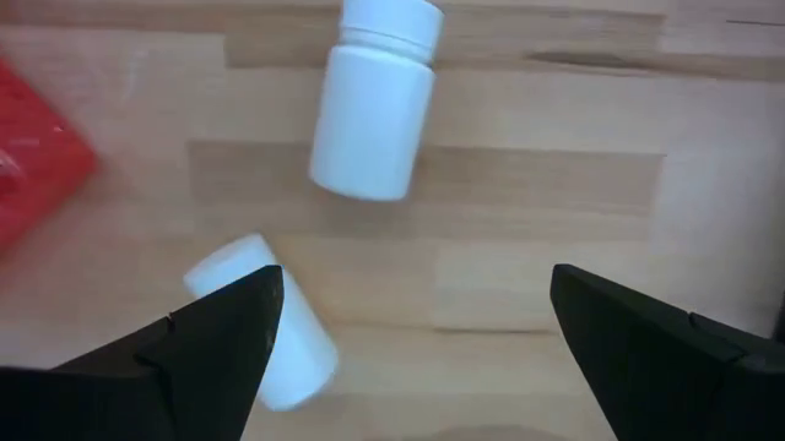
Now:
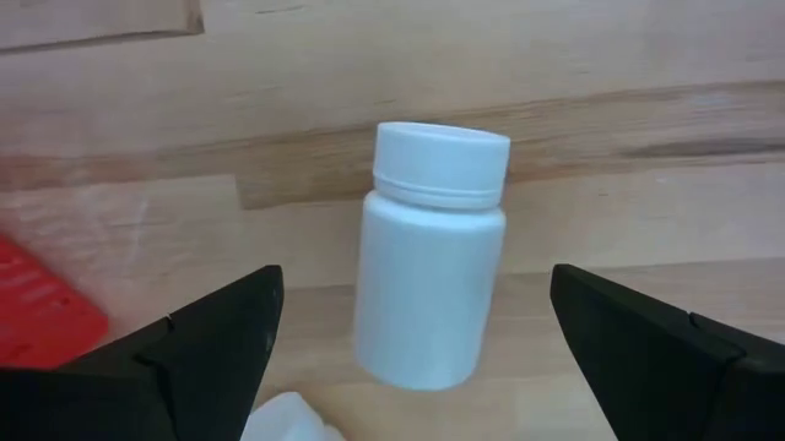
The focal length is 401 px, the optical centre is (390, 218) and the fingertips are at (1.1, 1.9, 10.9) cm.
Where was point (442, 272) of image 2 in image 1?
[386, 101]
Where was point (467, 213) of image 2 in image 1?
[409, 58]
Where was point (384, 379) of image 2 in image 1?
[337, 189]
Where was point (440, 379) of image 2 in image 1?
[382, 190]
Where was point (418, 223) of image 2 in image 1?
[376, 59]
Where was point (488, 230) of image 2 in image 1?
[424, 75]
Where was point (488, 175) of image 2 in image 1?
[426, 31]
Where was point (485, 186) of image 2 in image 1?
[424, 39]
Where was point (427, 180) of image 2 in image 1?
[382, 26]
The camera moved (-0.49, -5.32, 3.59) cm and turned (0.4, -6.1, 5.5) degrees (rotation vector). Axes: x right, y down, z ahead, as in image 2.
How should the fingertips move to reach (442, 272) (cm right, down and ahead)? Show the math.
Same point in image 1: (386, 101)
Lens distortion: small
With the camera's turn undone = (386, 101) rotated by (-0.4, 6.1, -5.5) degrees = (418, 103)
Disparity in y = 103 - 272 = -169 px
Pixels from centre = 103 - 218 = -115 px
Depth = (focal length * move down - pixels from centre * move ahead) / disparity = (401 * (-5.32) - (-115) * 3.59) / (-169) = (-2133.32 - (-412.85)) / (-169) = -1720.47 / (-169) = 10.2 cm
Right of the camera = (x - centre x) * depth / focal length = (442 - 390) * 10.2 / 401 = 1.3 cm
Down from the camera = (y - centre y) * depth / focal length = (272 - 218) * 10.2 / 401 = 1.4 cm
From the fingertips = (right, down, depth) - fingertips = (1.3, 1.4, 10.2) - (1.1, 1.9, 10.9) = (0.2, -0.5, -0.7) cm
Between the fingers? yes
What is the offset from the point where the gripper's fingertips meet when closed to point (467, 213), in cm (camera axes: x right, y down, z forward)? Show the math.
Same point in image 1: (409, 58)
Lens distortion: small
With the camera's turn undone = (409, 58) rotated by (-0.4, 6.1, -5.5) degrees = (437, 57)
Disparity in y = 57 - 213 = -156 px
Pixels from centre = 57 - 218 = -161 px
Depth = (focal length * move down - pixels from centre * move ahead) / disparity = (401 * (-5.32) - (-161) * 3.59) / (-156) = (-2133.32 - (-577.99)) / (-156) = -1555.33 / (-156) = 10.0 cm
Right of the camera = (x - centre x) * depth / focal length = (467 - 390) * 10.0 / 401 = 1.9 cm
Down from the camera = (y - centre y) * depth / focal length = (213 - 218) * 10.0 / 401 = -0.1 cm
From the fingertips = (right, down, depth) - fingertips = (1.9, -0.1, 10.0) - (1.1, 1.9, 10.9) = (0.8, -2.0, -0.9) cm
Between the fingers? no
